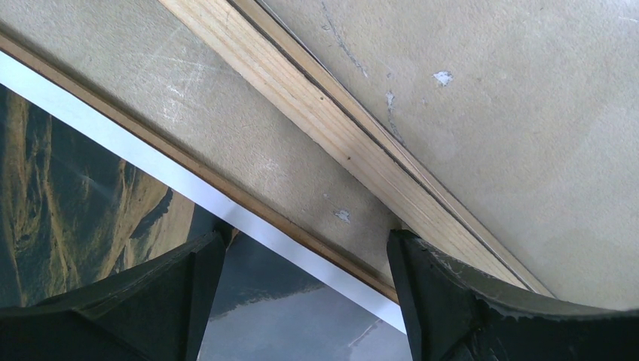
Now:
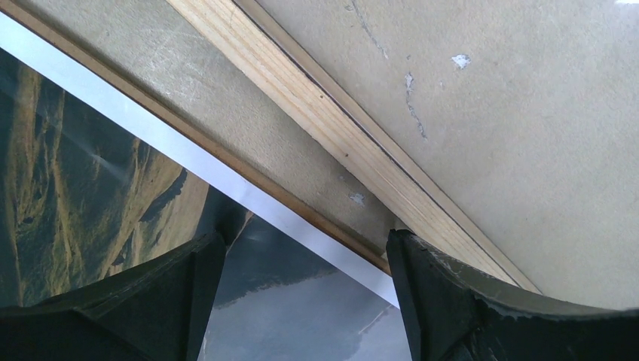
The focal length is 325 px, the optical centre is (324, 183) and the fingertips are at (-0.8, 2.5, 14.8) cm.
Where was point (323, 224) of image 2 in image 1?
[308, 240]
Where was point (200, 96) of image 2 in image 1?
[183, 117]
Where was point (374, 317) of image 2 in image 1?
[364, 331]
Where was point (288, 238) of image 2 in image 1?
[274, 254]
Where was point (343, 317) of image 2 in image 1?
[333, 330]
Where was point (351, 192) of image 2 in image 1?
[336, 209]
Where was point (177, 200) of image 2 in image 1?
[165, 218]
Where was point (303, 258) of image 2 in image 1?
[290, 273]
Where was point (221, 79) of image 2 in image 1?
[202, 100]
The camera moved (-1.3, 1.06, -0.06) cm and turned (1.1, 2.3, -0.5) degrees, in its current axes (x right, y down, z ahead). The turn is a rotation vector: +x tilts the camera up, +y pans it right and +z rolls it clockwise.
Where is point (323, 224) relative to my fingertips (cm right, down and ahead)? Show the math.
Match in image 1: (308, 240)
Lens distortion: small
With the camera's turn undone = (308, 240) rotated by (-1.1, -2.3, 0.5) degrees = (294, 246)
Parallax in x = 294 - 323 = -29 px
Pixels from centre = 294 - 324 = -30 px
Depth = (focal length * move right - pixels from centre * move ahead) / parallax = (325 * (-1.3) - (-30) * (-0.06)) / (-29) = (-422.5 - 1.8) / (-29) = -424.3 / (-29) = 14.6 cm
Right of the camera = (x - centre x) * depth / focal length = (323 - 324) * 14.6 / 325 = 0.0 cm
Down from the camera = (y - centre y) * depth / focal length = (224 - 183) * 14.6 / 325 = 1.8 cm
Offset = (right, down, depth) - fingertips = (0.0, 1.8, 14.6) - (-0.8, 2.5, 14.8) = (0.8, -0.7, -0.2) cm
Would closing now pinch that exact spot? yes
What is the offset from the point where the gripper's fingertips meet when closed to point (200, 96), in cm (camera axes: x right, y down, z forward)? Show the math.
Match in image 1: (183, 117)
Lens distortion: small
With the camera's turn undone = (183, 117) rotated by (-1.1, -2.3, 0.5) degrees = (168, 121)
Parallax in x = 168 - 200 = -32 px
Pixels from centre = 168 - 324 = -156 px
Depth = (focal length * move right - pixels from centre * move ahead) / parallax = (325 * (-1.3) - (-156) * (-0.06)) / (-32) = (-422.5 - 9.36) / (-32) = -431.86 / (-32) = 13.5 cm
Right of the camera = (x - centre x) * depth / focal length = (200 - 324) * 13.5 / 325 = -5.2 cm
Down from the camera = (y - centre y) * depth / focal length = (96 - 183) * 13.5 / 325 = -3.6 cm
Offset = (right, down, depth) - fingertips = (-5.2, -3.6, 13.5) - (-0.8, 2.5, 14.8) = (-4.4, -6.1, -1.3) cm
Would closing now pinch that exact spot? no
